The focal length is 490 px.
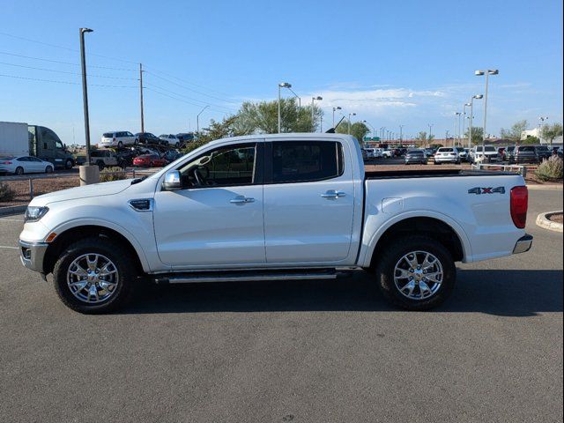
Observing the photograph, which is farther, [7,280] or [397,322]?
[7,280]

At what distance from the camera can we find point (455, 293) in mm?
6113

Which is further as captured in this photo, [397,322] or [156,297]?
[156,297]

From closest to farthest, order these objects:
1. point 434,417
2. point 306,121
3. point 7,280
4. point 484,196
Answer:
point 434,417, point 484,196, point 7,280, point 306,121

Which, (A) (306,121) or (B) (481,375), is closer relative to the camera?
(B) (481,375)

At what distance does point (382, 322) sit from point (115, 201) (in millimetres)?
3120

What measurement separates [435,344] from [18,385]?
3540 millimetres

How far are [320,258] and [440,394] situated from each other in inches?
84.2

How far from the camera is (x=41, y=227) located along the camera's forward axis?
536 cm

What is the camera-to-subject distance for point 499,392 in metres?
3.62

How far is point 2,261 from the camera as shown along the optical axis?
819 centimetres

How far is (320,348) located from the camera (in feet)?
14.6

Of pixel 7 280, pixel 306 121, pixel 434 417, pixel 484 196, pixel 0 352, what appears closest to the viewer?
pixel 434 417

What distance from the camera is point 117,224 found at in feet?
17.3

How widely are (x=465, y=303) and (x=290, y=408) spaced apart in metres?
3.09

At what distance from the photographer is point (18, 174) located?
3347 cm

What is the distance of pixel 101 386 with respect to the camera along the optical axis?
381cm

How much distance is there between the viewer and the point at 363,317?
207 inches

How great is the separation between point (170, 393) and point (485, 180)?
153 inches

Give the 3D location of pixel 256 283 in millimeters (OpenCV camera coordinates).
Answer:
(-356, 982, 6742)

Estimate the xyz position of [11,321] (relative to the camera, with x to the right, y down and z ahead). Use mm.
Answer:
(-2900, 1178, 5293)

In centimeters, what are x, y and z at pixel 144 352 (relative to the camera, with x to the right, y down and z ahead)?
(-124, 127, 445)

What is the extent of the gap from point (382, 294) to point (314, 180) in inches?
63.7
